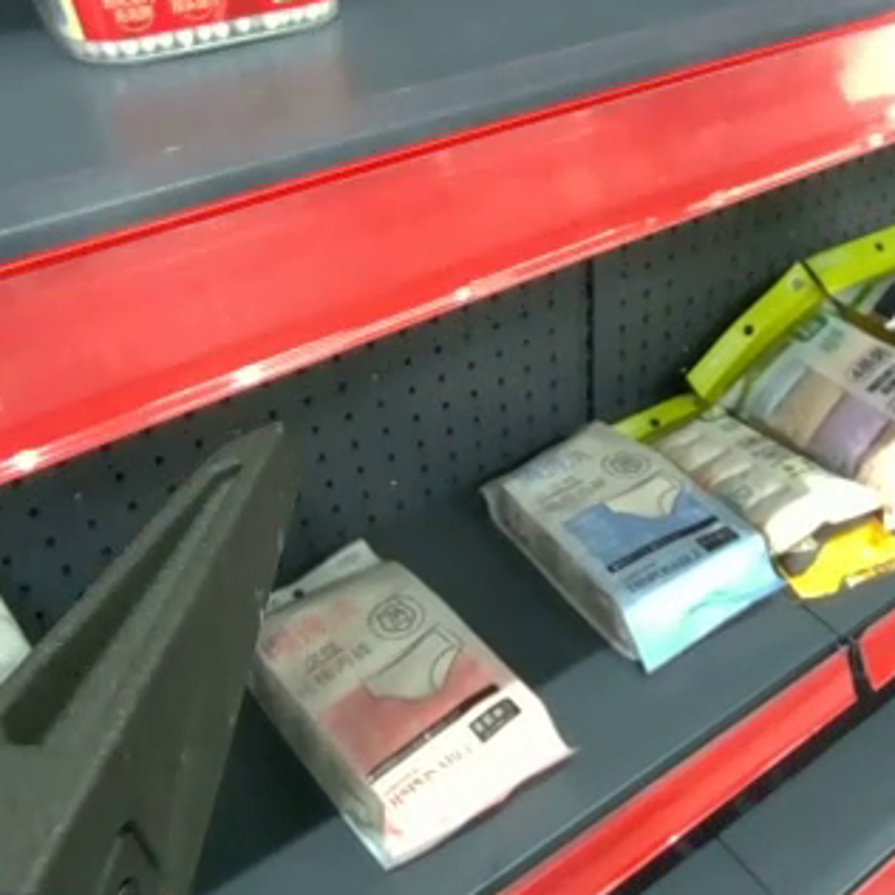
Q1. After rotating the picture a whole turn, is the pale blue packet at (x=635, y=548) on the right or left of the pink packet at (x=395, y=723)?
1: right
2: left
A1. 1

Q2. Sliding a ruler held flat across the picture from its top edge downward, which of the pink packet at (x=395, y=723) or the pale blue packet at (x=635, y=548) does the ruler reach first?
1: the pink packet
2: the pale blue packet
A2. 2

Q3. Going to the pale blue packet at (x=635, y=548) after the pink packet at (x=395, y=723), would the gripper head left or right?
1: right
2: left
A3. 1

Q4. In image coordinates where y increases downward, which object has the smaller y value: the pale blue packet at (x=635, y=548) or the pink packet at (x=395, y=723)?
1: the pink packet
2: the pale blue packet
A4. 2

